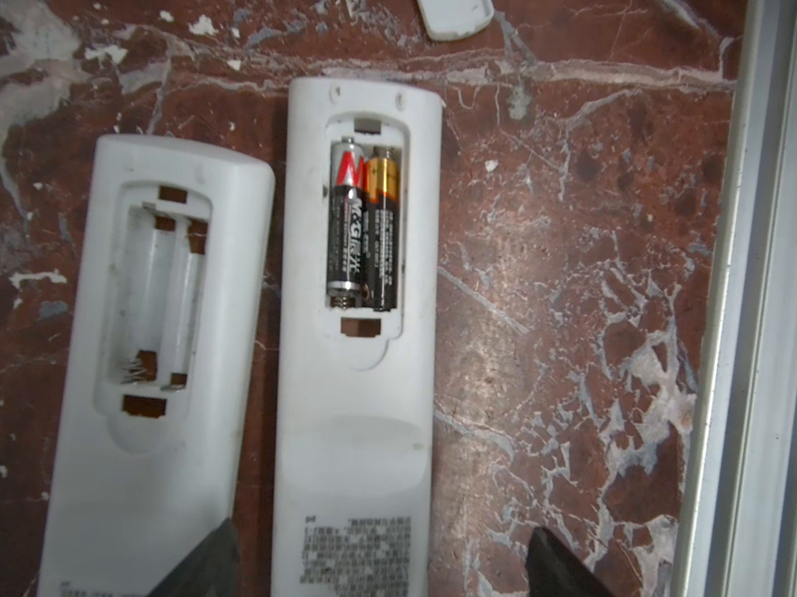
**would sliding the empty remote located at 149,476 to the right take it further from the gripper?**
Nope.

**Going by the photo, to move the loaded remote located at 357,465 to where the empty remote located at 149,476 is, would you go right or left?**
Left.

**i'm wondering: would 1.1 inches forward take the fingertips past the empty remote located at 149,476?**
Yep.

